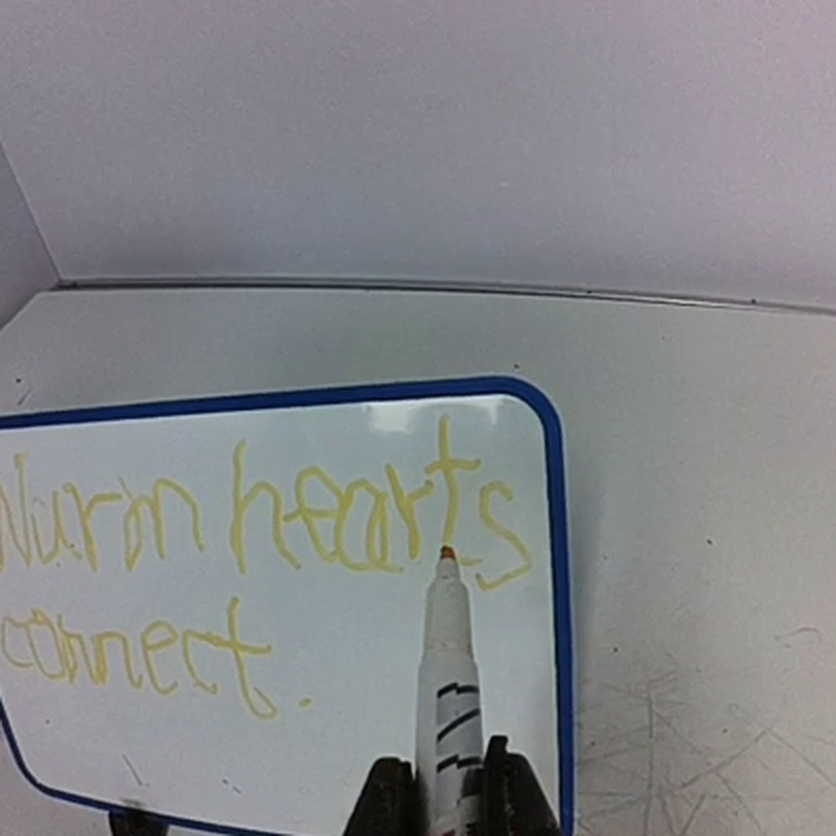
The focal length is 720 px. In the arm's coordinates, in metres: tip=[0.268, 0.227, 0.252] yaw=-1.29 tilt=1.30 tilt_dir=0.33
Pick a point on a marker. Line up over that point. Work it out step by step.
Marker: at (449, 732)
Going straight down, the gripper lands at: (462, 783)
Error right in the image ≈ 0.000 m
Error up in the image ≈ 0.004 m
Image right, in the arm's axes = (cos(yaw), sin(yaw)) = (cos(-1.29), sin(-1.29)) = (0.277, -0.961)
Image up, in the arm's axes = (-sin(yaw), cos(yaw)) = (0.961, 0.277)
Move = error right × image right + error up × image up = 0.000 × (0.277, -0.961) + 0.004 × (0.961, 0.277) = (0.004, 0.001) m
Target = tip + move = (0.268, 0.227) + (0.004, 0.001) = (0.272, 0.228) m
Distance to move = √(0.004² + 0.001²) = 0.004 m
Lined up before the move (within 0.02 m)? 0.004 < 0.02, so yes
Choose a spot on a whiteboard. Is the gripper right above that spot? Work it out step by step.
Whiteboard: at (193, 579)
Going straight down, the gripper lands at: (462, 783)
Error right in the image ≈ -0.126 m
Error up in the image ≈ 0.130 m
Image right, in the arm's axes = (cos(yaw), sin(yaw)) = (cos(-1.29), sin(-1.29)) = (0.277, -0.961)
Image up, in the arm's axes = (-sin(yaw), cos(yaw)) = (0.961, 0.277)
Move = error right × image right + error up × image up = -0.126 × (0.277, -0.961) + 0.130 × (0.961, 0.277) = (0.090, 0.157) m
Target = tip + move = (0.268, 0.227) + (0.090, 0.157) = (0.358, 0.384) m
Distance to move = √(0.090² + 0.157²) = 0.181 m
Lined up (within 0.02 m)? 0.181 ≥ 0.02, so no
